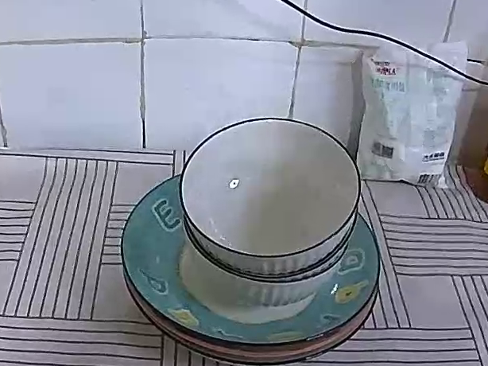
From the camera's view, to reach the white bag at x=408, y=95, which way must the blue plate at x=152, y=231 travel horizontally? Right
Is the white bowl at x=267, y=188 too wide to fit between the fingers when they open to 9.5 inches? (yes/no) No
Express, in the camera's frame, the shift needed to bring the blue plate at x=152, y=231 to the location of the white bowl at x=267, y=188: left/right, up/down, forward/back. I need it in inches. 3.2 inches to the right; 1.0 inches up; 2.5 inches back
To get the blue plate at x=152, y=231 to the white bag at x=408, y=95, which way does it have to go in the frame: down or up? Up
